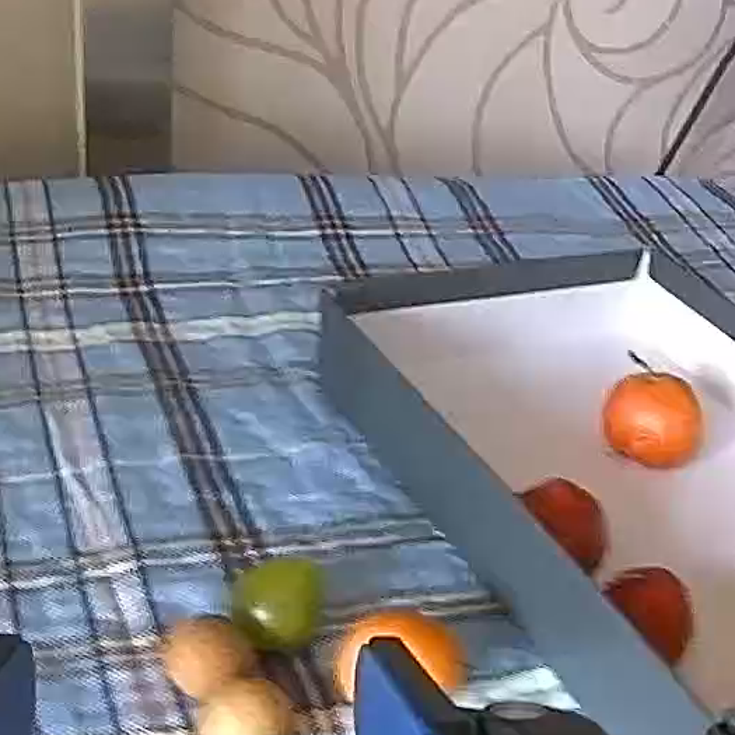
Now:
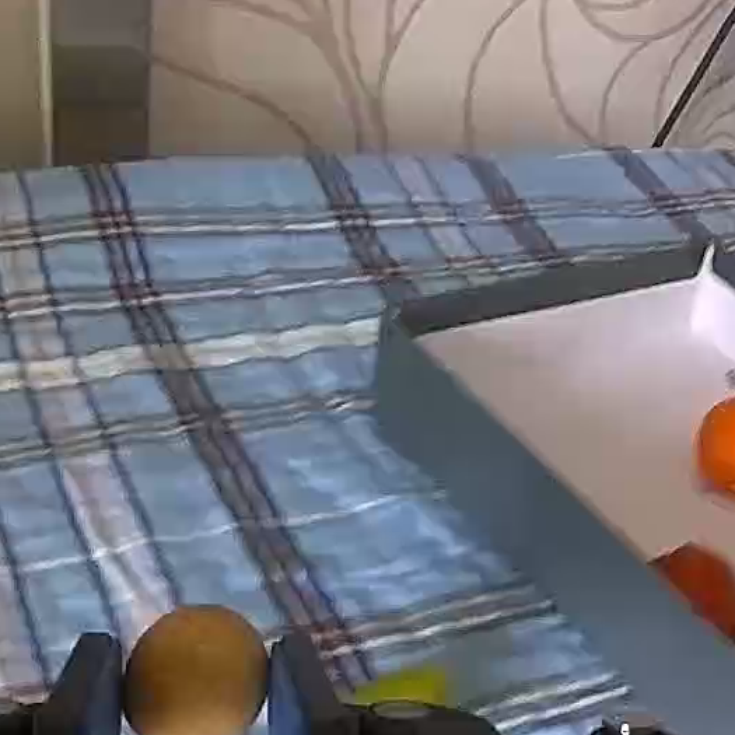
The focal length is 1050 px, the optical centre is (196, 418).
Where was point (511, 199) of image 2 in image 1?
[484, 216]
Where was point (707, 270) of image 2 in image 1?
[643, 274]
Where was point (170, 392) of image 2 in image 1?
[147, 358]
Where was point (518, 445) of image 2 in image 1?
[411, 392]
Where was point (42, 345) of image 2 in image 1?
[48, 318]
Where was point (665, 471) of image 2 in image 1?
[572, 436]
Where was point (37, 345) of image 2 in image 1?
[43, 318]
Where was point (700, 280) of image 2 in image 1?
[636, 282]
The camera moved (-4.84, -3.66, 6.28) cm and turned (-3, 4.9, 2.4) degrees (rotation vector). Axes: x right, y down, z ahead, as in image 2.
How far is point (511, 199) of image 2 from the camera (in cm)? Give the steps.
Match in image 1: (484, 216)
Lens distortion: too large to triangulate
Depth by eye: about 48.1 cm
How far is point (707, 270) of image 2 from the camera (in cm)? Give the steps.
Match in image 1: (643, 274)
Lens distortion: too large to triangulate
Depth by eye: about 39.6 cm
